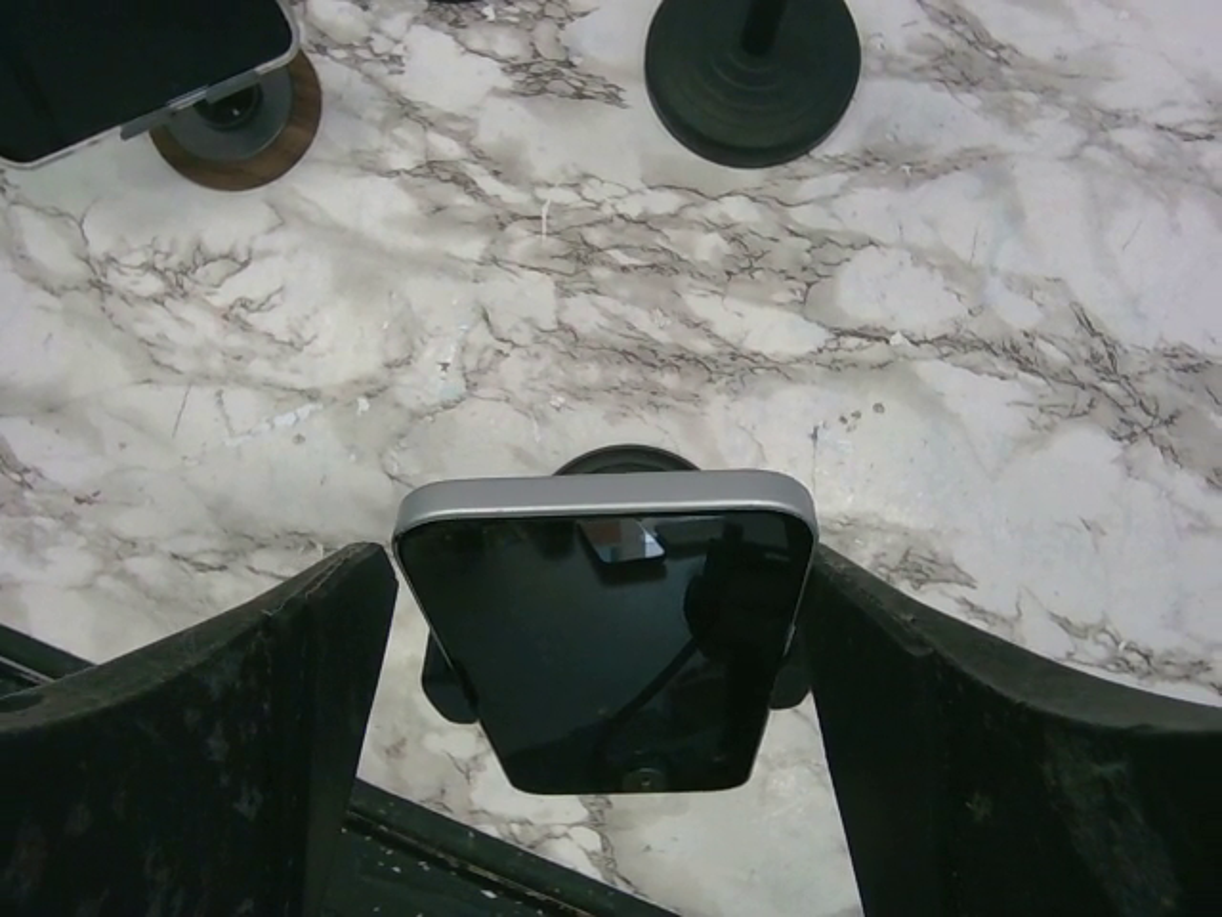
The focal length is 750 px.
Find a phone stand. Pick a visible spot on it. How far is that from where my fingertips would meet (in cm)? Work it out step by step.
Where the fingertips would meet: pixel (587, 562), depth ≈ 14.9 cm
Phone stand: pixel (235, 142), depth ≈ 39.0 cm
Ahead = object depth - fingertip depth = 39.0 - 14.9 = 24.1 cm
Right of the fingertips ≈ -19.5 cm
Down from the fingertips ≈ -18.9 cm
Straight-line distance = √(ahead² + right² + down²) = √(24.1² + (-19.5)² + (-18.9)²) = 36.3 cm
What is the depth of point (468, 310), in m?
0.391
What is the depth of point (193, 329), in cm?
39.3
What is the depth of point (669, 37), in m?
0.384
